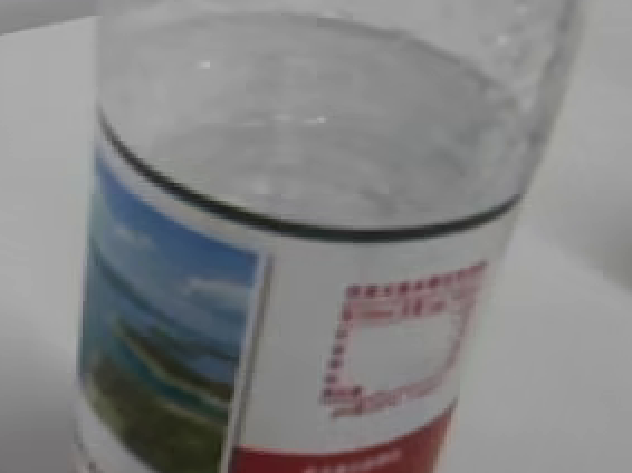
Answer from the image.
- point (583, 237) depth from viewpoint (centimeters): 43.9
- point (65, 114) depth (centimeters): 42.0
- camera-to-point (523, 297) distance (centimeters): 39.0
